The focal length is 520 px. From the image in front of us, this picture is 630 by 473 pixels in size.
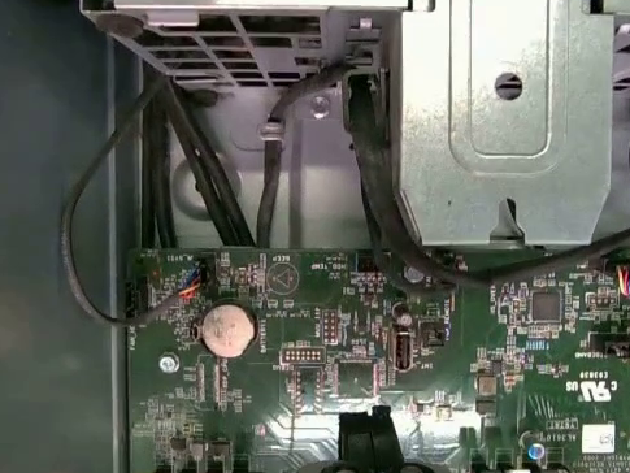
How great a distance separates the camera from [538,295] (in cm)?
19.7

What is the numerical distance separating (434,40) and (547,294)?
0.125m

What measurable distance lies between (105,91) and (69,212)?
0.170 ft

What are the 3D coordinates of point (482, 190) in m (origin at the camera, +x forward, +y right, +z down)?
(0.114, 0.038, -0.010)

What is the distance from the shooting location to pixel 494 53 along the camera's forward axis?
0.112 meters

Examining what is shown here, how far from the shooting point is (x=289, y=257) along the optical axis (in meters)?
0.200

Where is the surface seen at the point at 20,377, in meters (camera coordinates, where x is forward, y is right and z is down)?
(0.140, -0.078, 0.037)

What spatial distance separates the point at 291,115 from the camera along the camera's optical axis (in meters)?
0.209

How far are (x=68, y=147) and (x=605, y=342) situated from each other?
0.206 m

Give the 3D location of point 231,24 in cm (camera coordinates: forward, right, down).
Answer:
(12.8, -2.1, -5.3)

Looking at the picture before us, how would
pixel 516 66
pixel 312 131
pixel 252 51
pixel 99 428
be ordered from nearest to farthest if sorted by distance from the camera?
pixel 516 66 < pixel 252 51 < pixel 99 428 < pixel 312 131

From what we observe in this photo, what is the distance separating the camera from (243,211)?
8.42 inches

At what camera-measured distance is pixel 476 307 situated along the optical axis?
0.651 ft

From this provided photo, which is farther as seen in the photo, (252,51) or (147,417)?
(147,417)

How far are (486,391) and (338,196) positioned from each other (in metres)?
0.096

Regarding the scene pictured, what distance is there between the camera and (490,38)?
4.39 inches

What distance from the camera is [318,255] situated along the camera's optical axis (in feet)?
0.654

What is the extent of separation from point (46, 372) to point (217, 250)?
2.80 inches

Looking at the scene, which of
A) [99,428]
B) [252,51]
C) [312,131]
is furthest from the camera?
[312,131]

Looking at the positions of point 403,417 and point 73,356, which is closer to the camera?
point 73,356

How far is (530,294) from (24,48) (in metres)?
0.187

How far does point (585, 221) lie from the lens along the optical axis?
0.374 feet

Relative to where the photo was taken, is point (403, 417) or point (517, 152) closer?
point (517, 152)
